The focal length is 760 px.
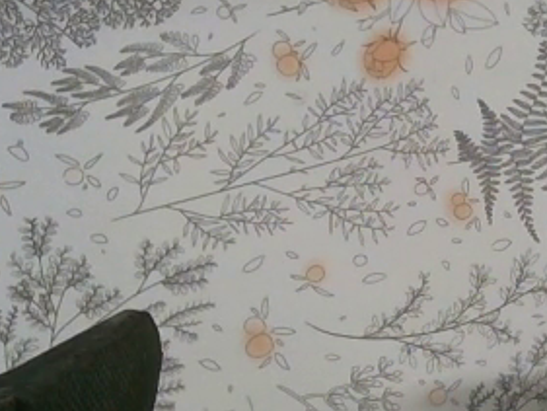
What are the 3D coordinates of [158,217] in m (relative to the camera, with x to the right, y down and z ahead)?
(-0.051, 0.006, 0.354)

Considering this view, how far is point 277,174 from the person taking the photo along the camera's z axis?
359mm

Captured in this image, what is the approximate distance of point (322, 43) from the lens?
1.169ft

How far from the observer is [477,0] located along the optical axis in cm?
36.3

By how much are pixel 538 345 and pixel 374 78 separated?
16.0 centimetres

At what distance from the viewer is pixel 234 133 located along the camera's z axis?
0.355 metres

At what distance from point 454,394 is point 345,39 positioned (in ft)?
0.600

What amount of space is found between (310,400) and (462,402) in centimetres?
7.8

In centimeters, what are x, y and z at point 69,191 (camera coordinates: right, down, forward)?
(-8.8, -0.6, 35.0)

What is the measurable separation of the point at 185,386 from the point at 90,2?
17.6cm

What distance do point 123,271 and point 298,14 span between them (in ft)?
0.463

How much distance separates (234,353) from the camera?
1.187 feet

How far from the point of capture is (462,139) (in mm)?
366

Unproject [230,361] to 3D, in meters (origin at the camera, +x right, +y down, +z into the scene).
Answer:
(-0.019, 0.073, 0.362)

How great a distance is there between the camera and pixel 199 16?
35.0cm

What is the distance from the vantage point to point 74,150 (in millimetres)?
349

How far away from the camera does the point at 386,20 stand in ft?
1.178

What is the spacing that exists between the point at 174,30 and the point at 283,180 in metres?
0.082
